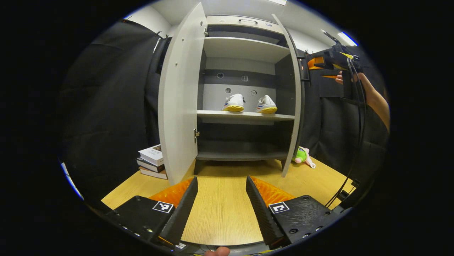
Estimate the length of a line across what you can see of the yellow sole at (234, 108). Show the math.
Physical size ≈ 7.1 cm
Edge pixels: (225, 108), (243, 108)
Apparent size = 243 - 225 = 18 px
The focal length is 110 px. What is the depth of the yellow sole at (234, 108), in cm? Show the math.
Distance = focal length × physical size / apparent size = 110 × 7.1 / 18 = 43.4 cm
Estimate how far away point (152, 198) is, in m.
0.075
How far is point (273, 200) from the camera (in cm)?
8.1
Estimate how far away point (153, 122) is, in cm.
78.5
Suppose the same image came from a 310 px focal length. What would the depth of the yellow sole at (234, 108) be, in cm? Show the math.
Distance = focal length × physical size / apparent size = 310 × 7.1 / 18 = 122.3 cm
